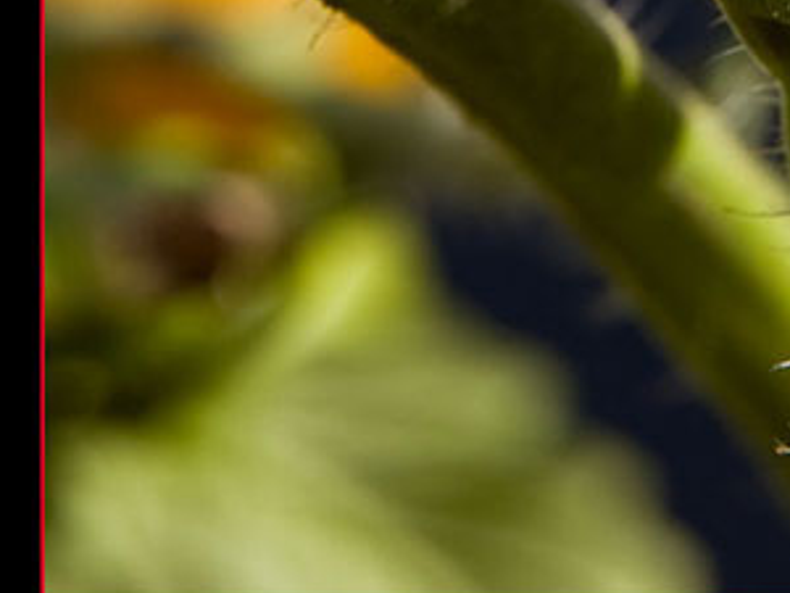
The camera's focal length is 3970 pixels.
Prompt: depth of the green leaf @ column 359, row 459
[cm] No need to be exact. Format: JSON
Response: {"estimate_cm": 22}

